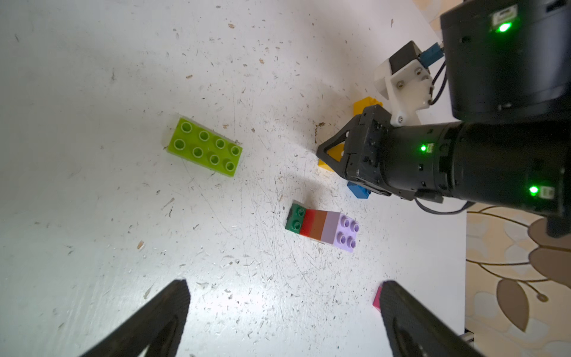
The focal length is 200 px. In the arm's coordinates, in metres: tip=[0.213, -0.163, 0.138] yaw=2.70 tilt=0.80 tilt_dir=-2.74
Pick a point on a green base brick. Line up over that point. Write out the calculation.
Green base brick: at (201, 146)
Where the gripper would land: (212, 244)
Offset right in the picture ≈ -0.017 m
Offset up in the picture ≈ 0.088 m
Picture right, in the arm's axes = (cos(yaw), sin(yaw)) = (cos(2.70), sin(2.70)) = (-0.904, 0.427)
Picture up, in the arm's axes = (-sin(yaw), cos(yaw)) = (-0.427, -0.904)
Move = offset right × picture right + offset up × picture up = -0.017 × (-0.904, 0.427) + 0.088 × (-0.427, -0.904) = (-0.022, -0.087) m
Target = tip + move = (0.213, -0.163) + (-0.022, -0.087) = (0.191, -0.250) m
Length of the move = √((-0.022)² + (-0.087)²) = 0.090 m
Lined up to begin with (within 0.02 m)? 0.090 ≥ 0.02, so no
